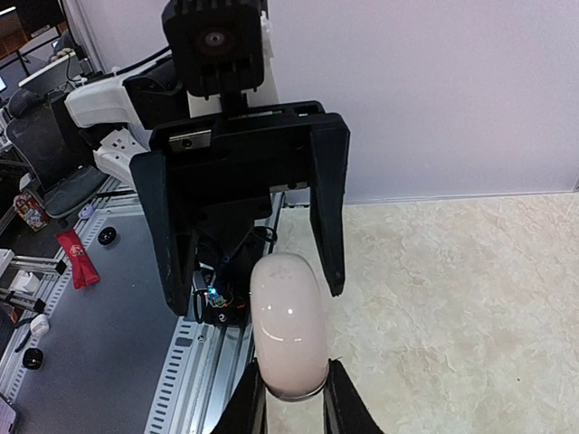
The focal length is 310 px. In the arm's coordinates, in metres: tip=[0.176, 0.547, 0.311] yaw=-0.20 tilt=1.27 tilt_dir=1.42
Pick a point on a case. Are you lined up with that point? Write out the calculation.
Case: pixel (288, 325)
Spot straight below the gripper: (294, 374)
Offset right in the picture ≈ 0.003 m
Offset up in the picture ≈ 0.005 m
Picture right, in the arm's axes = (cos(yaw), sin(yaw)) = (cos(-0.20), sin(-0.20)) = (0.980, -0.199)
Picture up, in the arm's axes = (-sin(yaw), cos(yaw)) = (0.199, 0.980)
Move = offset right × picture right + offset up × picture up = 0.003 × (0.980, -0.199) + 0.005 × (0.199, 0.980) = (0.004, 0.004) m
Goal = tip + move = (0.176, 0.547) + (0.004, 0.004) = (0.180, 0.551) m
Length of the move = √(0.004² + 0.004²) = 0.006 m
Lined up (within 0.02 m)? 0.006 < 0.02, so yes
